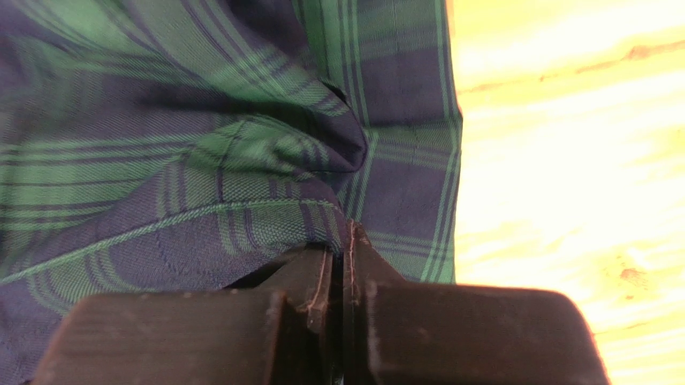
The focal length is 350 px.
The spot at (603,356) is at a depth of 24.4 cm.
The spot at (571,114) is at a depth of 20.9 cm.
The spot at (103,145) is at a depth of 19.4 cm.
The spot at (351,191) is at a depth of 21.0 cm.
